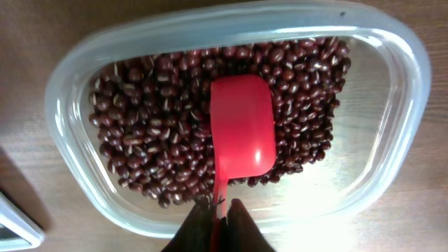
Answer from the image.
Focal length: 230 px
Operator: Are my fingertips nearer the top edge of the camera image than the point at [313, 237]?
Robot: yes
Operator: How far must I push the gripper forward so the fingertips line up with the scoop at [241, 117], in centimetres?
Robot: 2.7 centimetres
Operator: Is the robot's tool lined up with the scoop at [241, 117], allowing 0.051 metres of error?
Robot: yes
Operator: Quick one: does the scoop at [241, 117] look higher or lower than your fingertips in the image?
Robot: higher
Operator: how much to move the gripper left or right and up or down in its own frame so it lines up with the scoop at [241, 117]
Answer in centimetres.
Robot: 0.9 centimetres right; 3.0 centimetres up
